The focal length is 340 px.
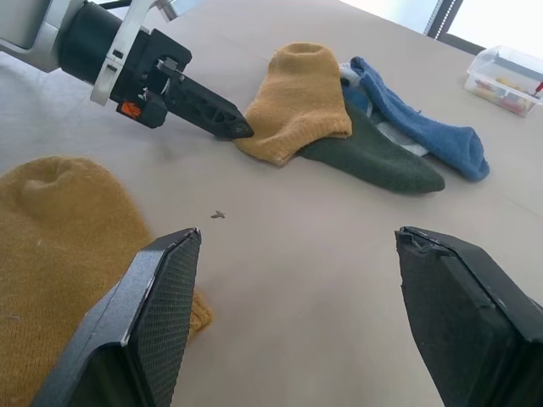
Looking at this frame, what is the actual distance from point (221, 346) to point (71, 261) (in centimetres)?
8.4

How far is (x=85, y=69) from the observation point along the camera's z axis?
224 mm

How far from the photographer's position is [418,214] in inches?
9.80

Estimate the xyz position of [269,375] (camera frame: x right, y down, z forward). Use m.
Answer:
(0.001, 0.078, 0.150)

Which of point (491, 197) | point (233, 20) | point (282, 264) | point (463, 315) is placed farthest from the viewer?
point (233, 20)

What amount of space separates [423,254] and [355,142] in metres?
0.207

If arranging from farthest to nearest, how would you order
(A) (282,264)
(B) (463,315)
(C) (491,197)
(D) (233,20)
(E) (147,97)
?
(D) (233,20) → (C) (491,197) → (E) (147,97) → (A) (282,264) → (B) (463,315)

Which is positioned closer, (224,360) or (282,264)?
(224,360)

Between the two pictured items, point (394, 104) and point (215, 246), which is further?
point (394, 104)

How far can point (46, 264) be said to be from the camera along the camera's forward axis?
161mm

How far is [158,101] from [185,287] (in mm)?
186

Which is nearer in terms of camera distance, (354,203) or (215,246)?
(215,246)

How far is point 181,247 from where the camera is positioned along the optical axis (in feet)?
0.281

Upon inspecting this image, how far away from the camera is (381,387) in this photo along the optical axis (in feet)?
0.499

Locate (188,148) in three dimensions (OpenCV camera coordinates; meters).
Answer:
(-0.060, -0.042, 0.261)

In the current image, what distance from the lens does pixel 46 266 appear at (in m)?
0.160

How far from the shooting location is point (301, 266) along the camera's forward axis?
0.197m

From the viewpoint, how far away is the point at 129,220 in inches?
7.26

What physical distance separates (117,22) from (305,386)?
24.5 cm

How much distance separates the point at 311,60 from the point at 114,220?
24.2 centimetres

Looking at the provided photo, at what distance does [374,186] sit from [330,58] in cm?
14.5

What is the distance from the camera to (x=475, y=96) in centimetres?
44.4

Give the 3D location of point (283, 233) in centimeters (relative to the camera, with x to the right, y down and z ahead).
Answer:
(1.1, 2.0, 21.4)
